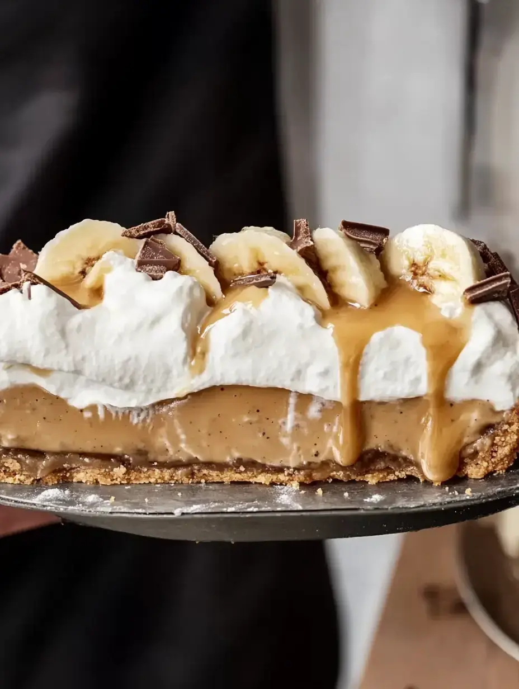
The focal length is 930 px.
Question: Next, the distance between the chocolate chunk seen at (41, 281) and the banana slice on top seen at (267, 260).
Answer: Estimated: 2.6in.

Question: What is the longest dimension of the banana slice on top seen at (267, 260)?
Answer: I'd put the banana slice on top seen at (267, 260) at 1.4in.

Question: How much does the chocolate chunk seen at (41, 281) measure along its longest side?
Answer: About 0.8in, I think.

